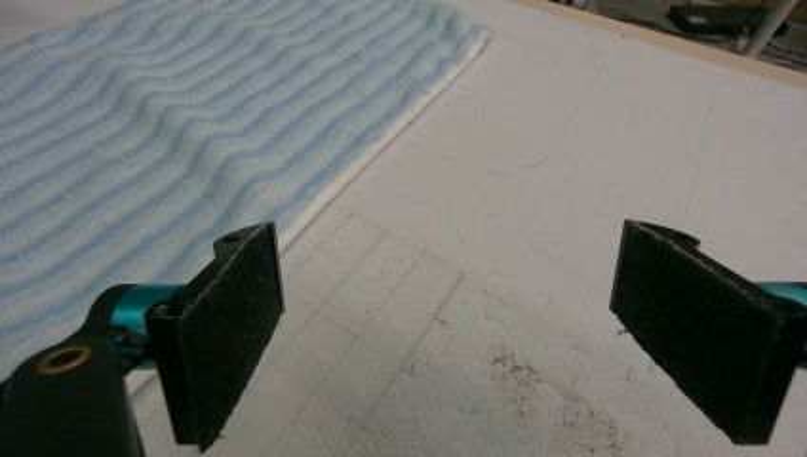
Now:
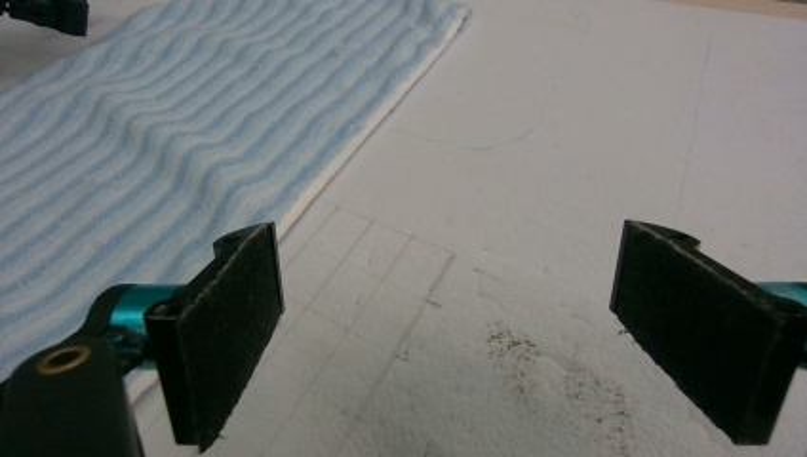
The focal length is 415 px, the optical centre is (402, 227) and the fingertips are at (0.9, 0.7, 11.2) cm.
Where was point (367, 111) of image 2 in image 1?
[386, 120]
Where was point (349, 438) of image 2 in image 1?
[352, 446]
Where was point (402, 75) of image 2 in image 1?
[423, 88]
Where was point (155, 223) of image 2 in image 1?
[165, 208]
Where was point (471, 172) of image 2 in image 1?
[484, 194]
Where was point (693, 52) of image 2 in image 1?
[699, 104]
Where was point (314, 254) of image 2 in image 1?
[326, 258]
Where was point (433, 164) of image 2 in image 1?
[447, 182]
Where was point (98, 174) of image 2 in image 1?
[107, 148]
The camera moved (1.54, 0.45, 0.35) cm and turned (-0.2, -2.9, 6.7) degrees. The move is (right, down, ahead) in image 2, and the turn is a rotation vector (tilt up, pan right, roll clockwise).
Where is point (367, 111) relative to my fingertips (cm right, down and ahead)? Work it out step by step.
Match in image 1: (386, 120)
Lens distortion: small
Without the rotation = (386, 120) rotated by (0.2, 2.9, -6.7) degrees = (395, 120)
Disparity in x = 395 - 367 = 28 px
Pixels from centre = 395 - 402 = -7 px
Depth = (focal length · move right - pixels from centre · move ahead) / disparity = (415 · 1.54 - (-7) · 0.35) / 28 = (639.1 - (-2.45)) / 28 = 641.55 / 28 = 22.9 cm
Right of the camera = (x - centre x) · depth / focal length = (367 - 402) · 22.9 / 415 = -1.9 cm
Down from the camera = (y - centre y) · depth / focal length = (111 - 227) · 22.9 / 415 = -6.4 cm
From the fingertips = (right, down, depth) - fingertips = (-1.9, -6.4, 22.9) - (0.9, 0.7, 11.2) = (-2.8, -7.1, 11.7) cm
Would the fingertips close on that exact spot? no
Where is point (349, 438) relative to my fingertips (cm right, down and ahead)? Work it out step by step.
Match in image 1: (352, 446)
Lens distortion: small
Without the rotation = (352, 446) rotated by (0.2, 2.9, -6.7) degrees = (399, 447)
Disparity in x = 399 - 349 = 50 px
Pixels from centre = 399 - 402 = -3 px
Depth = (focal length · move right - pixels from centre · move ahead) / disparity = (415 · 1.54 - (-3) · 0.35) / 50 = (639.1 - (-1.05)) / 50 = 640.15 / 50 = 12.8 cm
Right of the camera = (x - centre x) · depth / focal length = (349 - 402) · 12.8 / 415 = -1.6 cm
Down from the camera = (y - centre y) · depth / focal length = (438 - 227) · 12.8 / 415 = 6.5 cm
From the fingertips = (right, down, depth) - fingertips = (-1.6, 6.5, 12.8) - (0.9, 0.7, 11.2) = (-2.5, 5.8, 1.6) cm
Would the fingertips close on that exact spot? no
